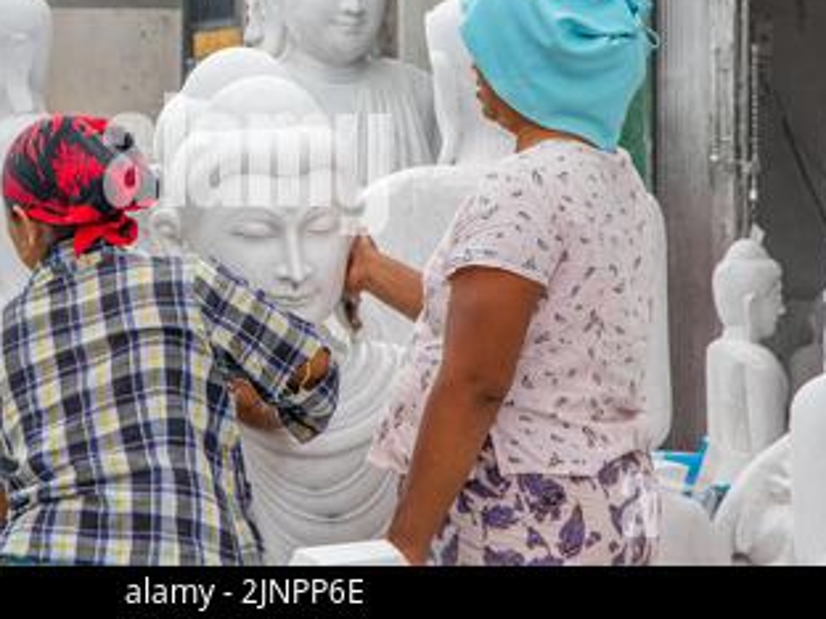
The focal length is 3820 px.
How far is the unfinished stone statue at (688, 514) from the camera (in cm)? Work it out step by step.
Edges: (668, 461), (668, 566)
Real size ≈ 19.4 cm
Size in the image = 566 − 461 = 105 px
Depth = focal length × real size ÷ size in the image = 3820 × 19.4 ÷ 105 = 705.8 cm
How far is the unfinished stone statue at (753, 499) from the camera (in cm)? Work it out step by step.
Edges: (784, 435), (787, 564)
Real size ≈ 30.8 cm
Size in the image = √((787 − 784)² + (564 − 435)²) = 129 px
Depth = focal length × real size ÷ size in the image = 3820 × 30.8 ÷ 129 = 912.1 cm
